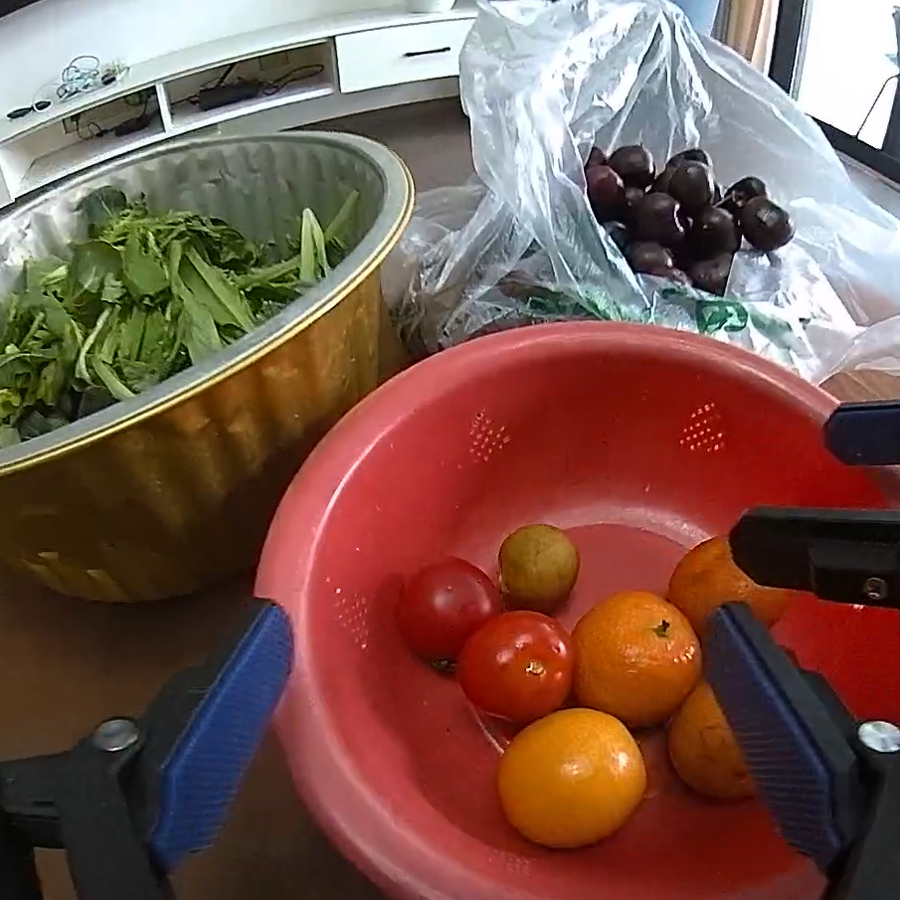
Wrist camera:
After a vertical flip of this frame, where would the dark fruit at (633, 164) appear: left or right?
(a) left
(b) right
b
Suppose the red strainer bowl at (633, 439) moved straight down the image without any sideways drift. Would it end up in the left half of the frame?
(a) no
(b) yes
a
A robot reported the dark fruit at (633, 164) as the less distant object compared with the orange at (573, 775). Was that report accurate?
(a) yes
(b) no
b
